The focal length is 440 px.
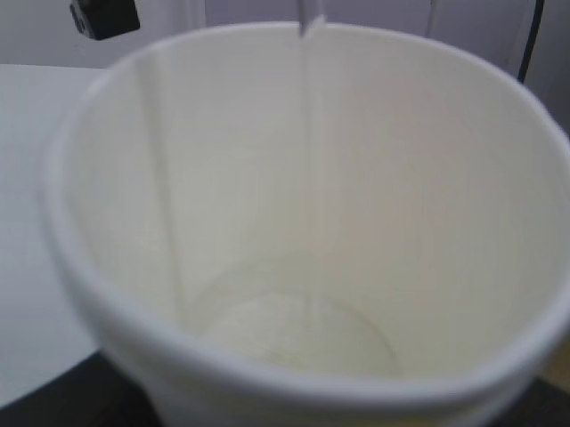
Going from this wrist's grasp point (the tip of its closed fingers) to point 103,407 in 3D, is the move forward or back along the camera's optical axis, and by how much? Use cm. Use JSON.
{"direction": "back", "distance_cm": 5.5}

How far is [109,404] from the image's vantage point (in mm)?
66

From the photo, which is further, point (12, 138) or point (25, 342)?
point (12, 138)

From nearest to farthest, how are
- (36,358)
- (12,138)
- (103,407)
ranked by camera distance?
(103,407) < (36,358) < (12,138)

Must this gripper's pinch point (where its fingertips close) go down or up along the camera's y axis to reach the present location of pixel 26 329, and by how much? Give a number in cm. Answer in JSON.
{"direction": "down", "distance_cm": 4.1}

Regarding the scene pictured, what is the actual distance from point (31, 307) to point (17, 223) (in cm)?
9.0

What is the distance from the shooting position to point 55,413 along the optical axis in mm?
64

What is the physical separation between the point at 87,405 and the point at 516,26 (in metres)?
0.80

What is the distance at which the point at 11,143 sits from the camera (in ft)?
1.38

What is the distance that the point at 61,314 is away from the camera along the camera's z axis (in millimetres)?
256

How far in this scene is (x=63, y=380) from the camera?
74 mm

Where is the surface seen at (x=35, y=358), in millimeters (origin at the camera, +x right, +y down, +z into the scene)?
(-131, 84, 232)

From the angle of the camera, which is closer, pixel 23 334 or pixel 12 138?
pixel 23 334

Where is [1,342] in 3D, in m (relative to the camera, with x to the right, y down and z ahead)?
(-0.154, 0.078, 0.239)

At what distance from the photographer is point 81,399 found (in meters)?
0.07

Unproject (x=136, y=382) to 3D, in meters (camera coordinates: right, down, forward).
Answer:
(-0.025, 0.031, 0.074)

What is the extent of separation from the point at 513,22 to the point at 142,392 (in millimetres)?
785

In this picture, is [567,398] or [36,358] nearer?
[567,398]

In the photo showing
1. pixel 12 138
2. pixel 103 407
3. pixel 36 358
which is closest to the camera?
pixel 103 407

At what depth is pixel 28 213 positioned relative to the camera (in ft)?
1.09

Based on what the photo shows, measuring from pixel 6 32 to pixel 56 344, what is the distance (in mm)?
530

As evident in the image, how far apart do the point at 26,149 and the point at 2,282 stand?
0.600 ft

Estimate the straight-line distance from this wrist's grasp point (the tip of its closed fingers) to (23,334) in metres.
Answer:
0.20

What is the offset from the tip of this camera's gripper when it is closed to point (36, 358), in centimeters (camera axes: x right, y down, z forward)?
(-13.3, 5.2, 11.2)

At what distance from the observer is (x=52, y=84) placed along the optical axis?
548 millimetres

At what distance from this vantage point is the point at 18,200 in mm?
346

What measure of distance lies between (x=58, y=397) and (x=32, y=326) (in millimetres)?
213
